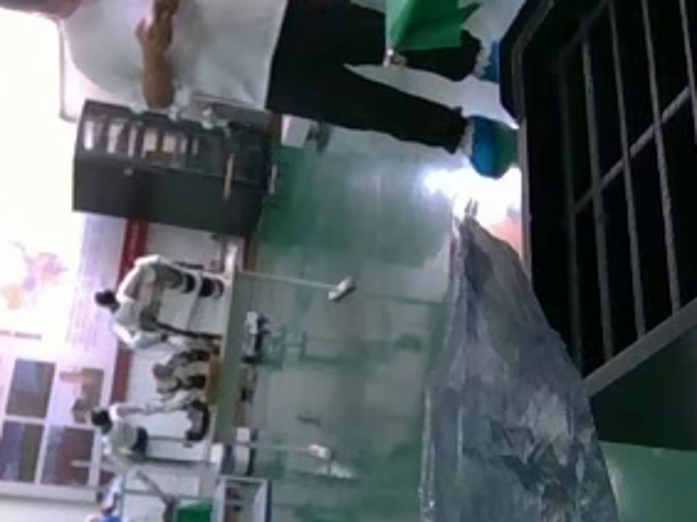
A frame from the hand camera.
(1) What's farther from the viewpoint: the spot at 35,58 or the spot at 159,518?
Solution: spot at 35,58
(2) In the actual world, the spot at 184,278 is how far from the spot at 35,58 in centimetres? Just the number.
Solution: 419
(3) How far off is the spot at 194,498 from whoever took this picture in centimetres? Just the number.
Solution: 642
(4) How far off is the spot at 540,105 from the spot at 194,498 in centimetres? Just the number.
Solution: 605
(5) Depth order question: does the spot at 184,278 come after the spot at 540,105 going away from the camera? (yes/no)
Solution: yes
(6) Checking: how far is the spot at 557,308 from my camera right now in centimetres? Just the number.
Solution: 66
